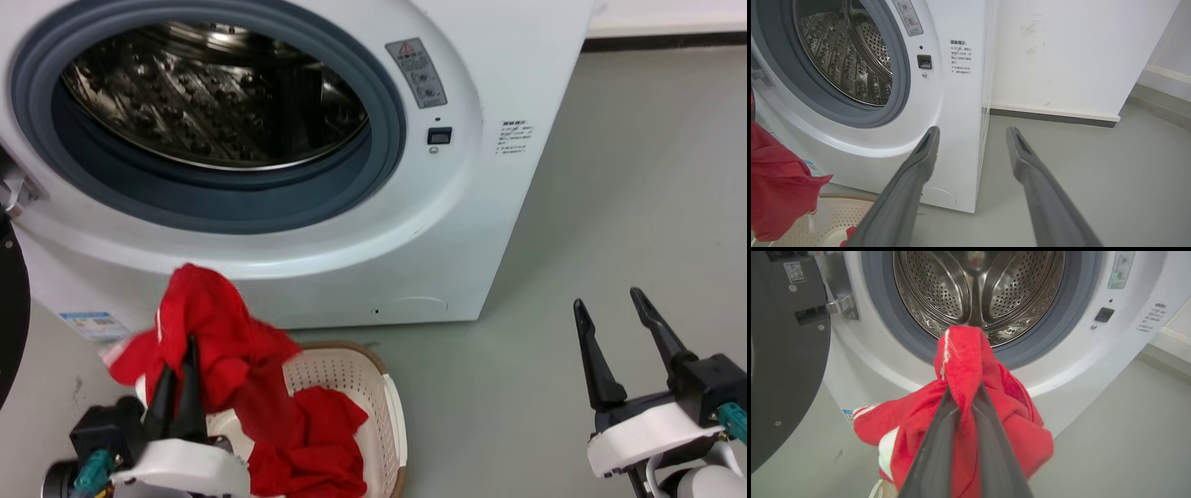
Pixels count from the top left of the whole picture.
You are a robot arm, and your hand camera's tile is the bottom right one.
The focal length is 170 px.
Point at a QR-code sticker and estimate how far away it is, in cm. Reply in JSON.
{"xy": [795, 272], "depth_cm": 18.2}
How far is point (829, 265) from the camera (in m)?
0.23
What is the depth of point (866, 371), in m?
0.34
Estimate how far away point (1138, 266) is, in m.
0.22
